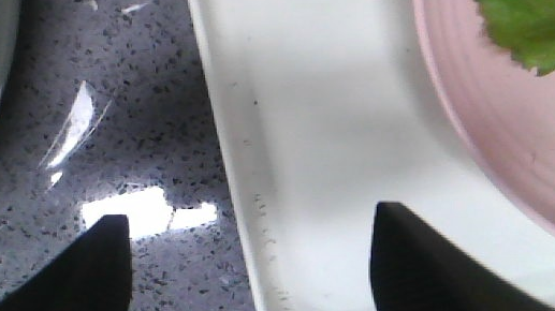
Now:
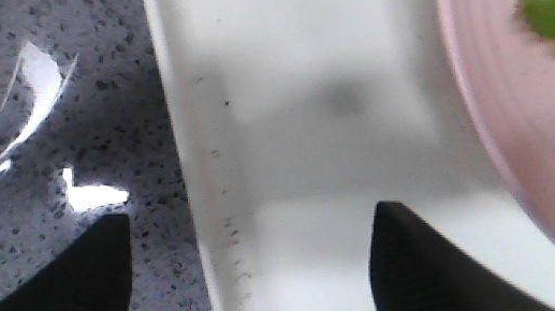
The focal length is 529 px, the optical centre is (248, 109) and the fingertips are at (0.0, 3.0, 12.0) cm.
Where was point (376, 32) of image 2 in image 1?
[372, 46]
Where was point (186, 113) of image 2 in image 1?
[224, 111]
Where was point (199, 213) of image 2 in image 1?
[235, 191]
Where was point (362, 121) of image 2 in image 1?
[361, 115]
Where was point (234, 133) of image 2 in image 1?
[261, 126]
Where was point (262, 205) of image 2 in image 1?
[285, 183]
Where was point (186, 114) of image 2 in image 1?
[224, 111]
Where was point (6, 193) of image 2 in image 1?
[82, 175]
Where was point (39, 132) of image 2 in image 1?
[108, 126]
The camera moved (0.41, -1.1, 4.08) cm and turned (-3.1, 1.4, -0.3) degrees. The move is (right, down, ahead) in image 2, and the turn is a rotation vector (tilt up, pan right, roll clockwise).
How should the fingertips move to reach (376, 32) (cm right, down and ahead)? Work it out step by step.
In image 1: (372, 46)
Lens distortion: small
Corrected for the turn = (372, 46) rotated by (3.1, -1.4, 0.3) degrees = (360, 18)
Parallax in x = 360 - 376 = -16 px
Pixels from centre = 360 - 248 = 112 px
Depth = (focal length × move right - pixels from centre × move ahead) / parallax = (529 × 0.41 - 112 × 4.08) / (-16) = (216.89 - 456.96) / (-16) = -240.07 / (-16) = 15.0 cm
Right of the camera = (x - centre x) × depth / focal length = (376 - 248) × 15.0 / 529 = 3.6 cm
Down from the camera = (y - centre y) × depth / focal length = (32 - 109) × 15.0 / 529 = -2.2 cm
Offset = (right, down, depth) - fingertips = (3.6, -2.2, 15.0) - (0.0, 3.0, 12.0) = (3.6, -5.2, 3.0) cm
If I closed now, would that point be between the fingertips? no
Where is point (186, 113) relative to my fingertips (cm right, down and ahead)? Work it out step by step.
In image 1: (224, 111)
Lens distortion: small
Corrected for the turn = (224, 111) rotated by (3.1, -1.4, 0.3) degrees = (211, 82)
Parallax in y = 82 - 113 = -31 px
Pixels from centre = 82 - 109 = -27 px
Depth = (focal length × move down - pixels from centre × move ahead) / parallax = (529 × (-1.1) - (-27) × 4.08) / (-31) = (-581.9 - (-110.16)) / (-31) = -471.74 / (-31) = 15.2 cm
Right of the camera = (x - centre x) × depth / focal length = (186 - 248) × 15.2 / 529 = -1.8 cm
Down from the camera = (y - centre y) × depth / focal length = (113 - 109) × 15.2 / 529 = 0.1 cm
Offset = (right, down, depth) - fingertips = (-1.8, 0.1, 15.2) - (0.0, 3.0, 12.0) = (-1.8, -2.9, 3.2) cm
If I closed now, would that point be between the fingertips? no
